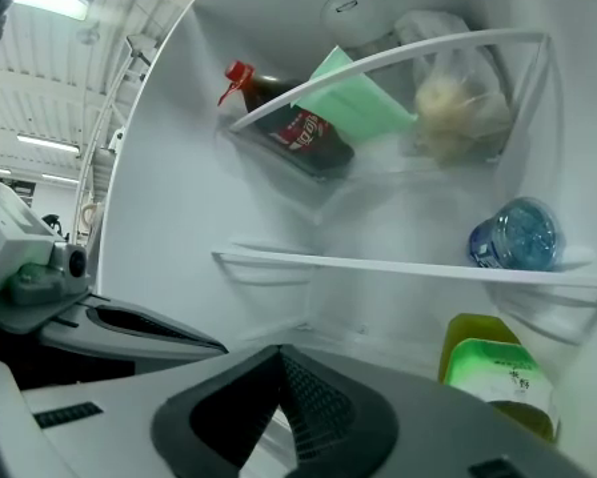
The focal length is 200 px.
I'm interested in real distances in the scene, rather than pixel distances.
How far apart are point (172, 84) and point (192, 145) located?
0.096 m

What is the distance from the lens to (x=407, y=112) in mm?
234

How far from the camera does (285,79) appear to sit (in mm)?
253

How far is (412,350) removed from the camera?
32.9 cm

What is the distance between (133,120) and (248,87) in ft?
0.517

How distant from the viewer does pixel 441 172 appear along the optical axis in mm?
344

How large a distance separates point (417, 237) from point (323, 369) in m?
0.364

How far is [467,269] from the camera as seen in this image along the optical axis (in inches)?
4.33

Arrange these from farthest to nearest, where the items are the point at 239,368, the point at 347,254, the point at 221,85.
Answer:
1. the point at 347,254
2. the point at 221,85
3. the point at 239,368

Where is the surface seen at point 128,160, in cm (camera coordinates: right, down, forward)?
(-19.5, -9.6, 18.2)

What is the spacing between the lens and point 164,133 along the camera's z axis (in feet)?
0.703

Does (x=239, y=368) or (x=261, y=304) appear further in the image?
(x=261, y=304)

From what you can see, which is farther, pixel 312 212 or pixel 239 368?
pixel 312 212

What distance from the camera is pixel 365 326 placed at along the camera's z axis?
39.4 centimetres

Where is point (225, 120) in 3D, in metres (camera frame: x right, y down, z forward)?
(-0.112, -0.190, 0.285)

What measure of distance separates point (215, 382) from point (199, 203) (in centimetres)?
24.9

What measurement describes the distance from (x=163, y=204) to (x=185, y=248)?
6.5 centimetres

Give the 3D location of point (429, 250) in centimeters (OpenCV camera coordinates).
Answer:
(24.7, 2.0, 34.6)

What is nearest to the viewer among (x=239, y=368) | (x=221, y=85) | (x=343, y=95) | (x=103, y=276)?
(x=239, y=368)

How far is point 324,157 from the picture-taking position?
1.287ft

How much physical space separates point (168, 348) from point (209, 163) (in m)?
0.260

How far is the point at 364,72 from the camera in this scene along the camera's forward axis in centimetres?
17.8

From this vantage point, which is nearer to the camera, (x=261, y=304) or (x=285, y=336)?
(x=261, y=304)
